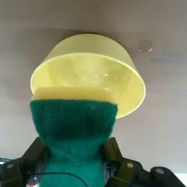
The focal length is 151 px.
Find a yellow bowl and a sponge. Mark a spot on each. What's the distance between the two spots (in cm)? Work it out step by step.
Yellow bowl: at (88, 70), depth ≈ 18.6 cm
Sponge: at (73, 129), depth ≈ 10.9 cm
Offset in the image plane ≈ 5.7 cm
Depth offset = 18.6 - 10.9 = 7.7 cm
Straight-line distance = √(offset in the image plane² + depth offset²) = √(5.7² + 7.7²) = 9.6 cm
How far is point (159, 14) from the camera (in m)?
0.129
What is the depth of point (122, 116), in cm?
18.4
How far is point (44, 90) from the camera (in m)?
0.107
